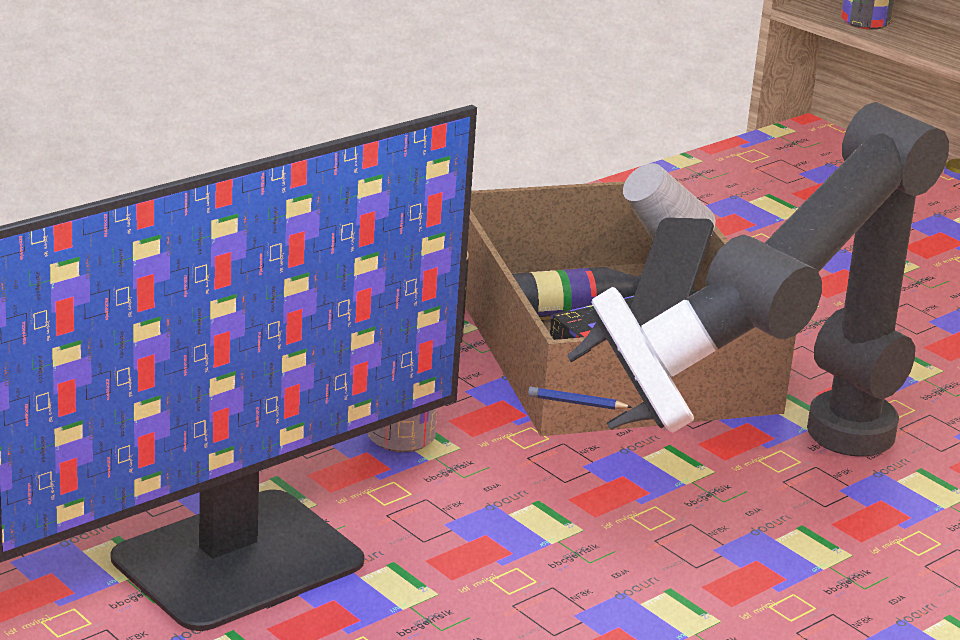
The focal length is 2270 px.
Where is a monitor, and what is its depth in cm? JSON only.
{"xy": [229, 354], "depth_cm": 218.5}
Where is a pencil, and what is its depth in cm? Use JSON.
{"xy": [576, 398], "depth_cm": 225.4}
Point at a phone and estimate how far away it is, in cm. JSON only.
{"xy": [671, 266], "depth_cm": 267.2}
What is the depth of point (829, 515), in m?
2.47
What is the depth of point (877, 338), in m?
2.53
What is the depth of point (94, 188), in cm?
504.9
